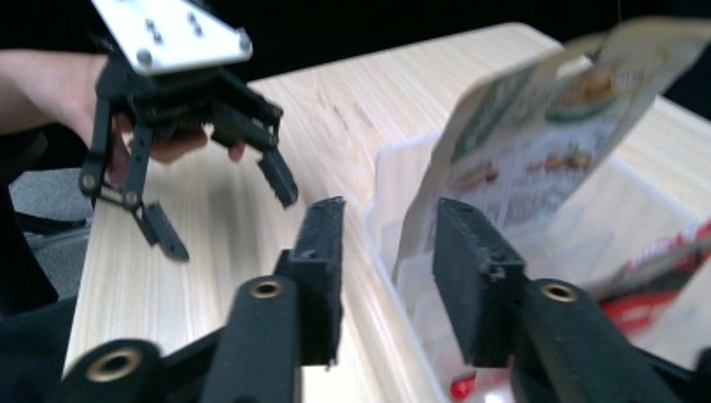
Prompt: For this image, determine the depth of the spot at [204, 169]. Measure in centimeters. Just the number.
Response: 38.8

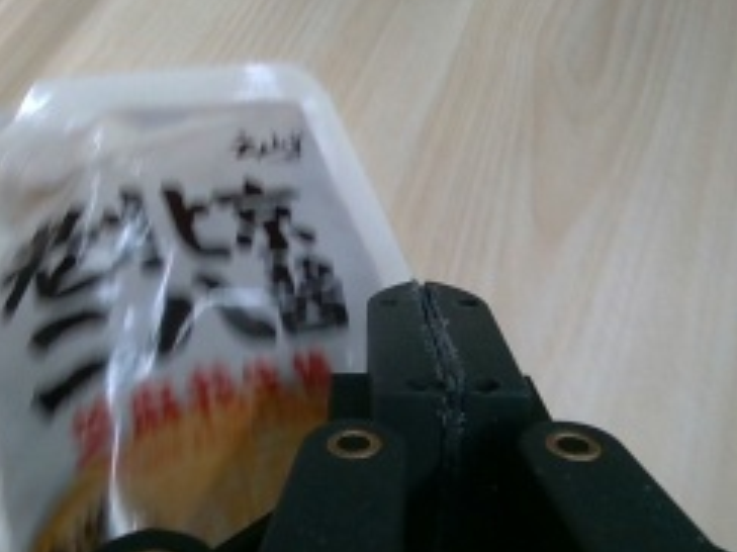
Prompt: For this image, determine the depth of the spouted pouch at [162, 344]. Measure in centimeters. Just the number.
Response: 10.8

